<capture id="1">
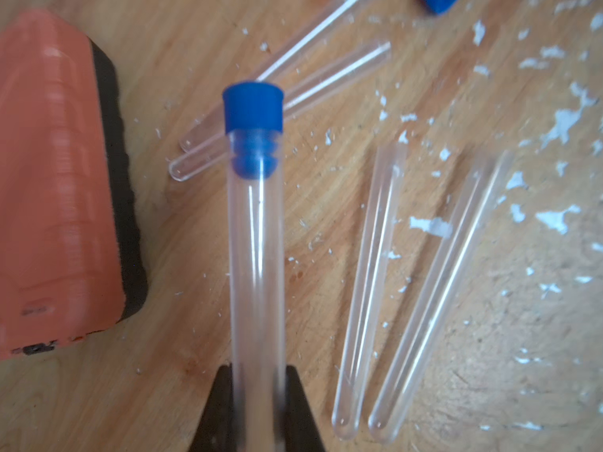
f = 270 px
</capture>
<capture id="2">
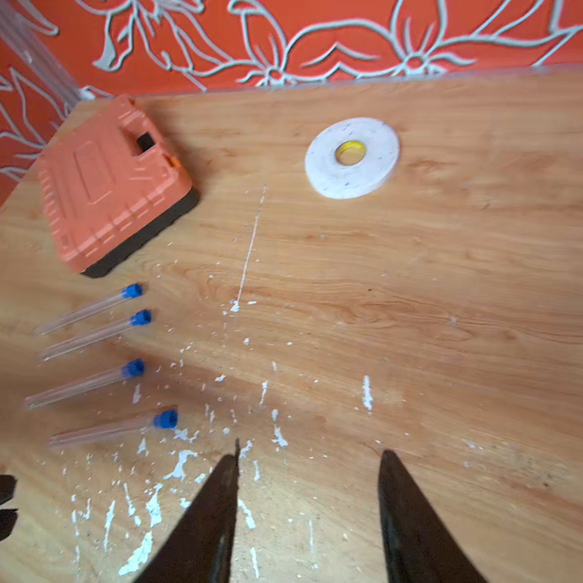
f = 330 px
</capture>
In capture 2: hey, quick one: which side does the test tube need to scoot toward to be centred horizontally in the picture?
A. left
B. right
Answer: B
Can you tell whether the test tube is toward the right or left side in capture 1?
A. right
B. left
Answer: A
